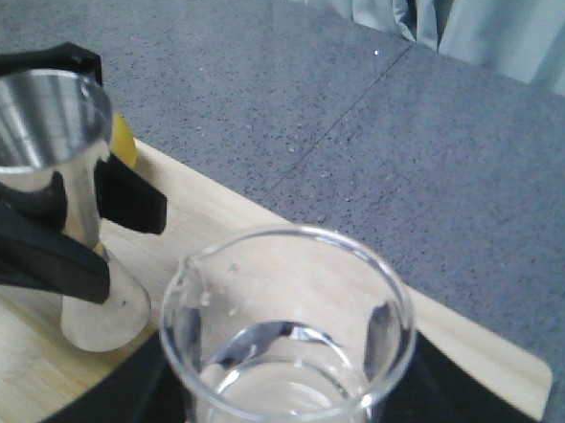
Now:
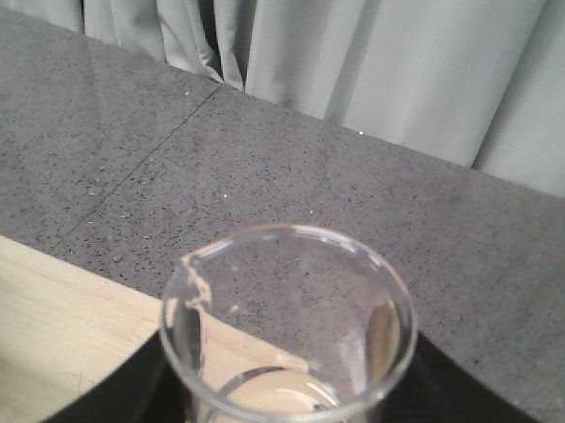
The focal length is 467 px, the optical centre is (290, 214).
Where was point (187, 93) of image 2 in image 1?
[376, 51]
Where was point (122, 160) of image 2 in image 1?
[317, 118]
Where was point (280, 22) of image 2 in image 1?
out of view
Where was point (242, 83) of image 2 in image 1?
[437, 42]
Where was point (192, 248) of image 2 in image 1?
[396, 215]
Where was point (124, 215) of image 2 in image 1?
[323, 175]
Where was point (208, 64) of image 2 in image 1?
[401, 20]
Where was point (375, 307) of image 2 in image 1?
moved
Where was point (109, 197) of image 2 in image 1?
[308, 155]
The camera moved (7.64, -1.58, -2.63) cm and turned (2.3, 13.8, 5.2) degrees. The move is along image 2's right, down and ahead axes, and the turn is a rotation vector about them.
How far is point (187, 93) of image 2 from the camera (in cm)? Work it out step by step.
Match in image 1: (376, 51)
Lens distortion: small
Without the rotation = (376, 51) rotated by (-2.3, -13.8, -5.2) degrees = (248, 72)
Disparity in x = 248 − 187 = 61 px
Pixels from centre = 248 − 290 = -42 px
Depth = (focal length × move right − pixels from centre × move ahead) / disparity = (467 × 7.64 − (-42) × (-2.63)) / 61 = (3567.88 − 110.46) / 61 = 3457.42 / 61 = 56.7 cm
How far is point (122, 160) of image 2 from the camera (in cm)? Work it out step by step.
Match in image 1: (317, 118)
Lens distortion: small
Without the rotation = (317, 118) rotated by (-2.3, -13.8, -5.2) degrees = (196, 139)
Disparity in x = 196 − 122 = 74 px
Pixels from centre = 196 − 290 = -94 px
Depth = (focal length × move right − pixels from centre × move ahead) / disparity = (467 × 7.64 − (-94) × (-2.63)) / 74 = (3567.88 − 247.22) / 74 = 3320.66 / 74 = 44.9 cm
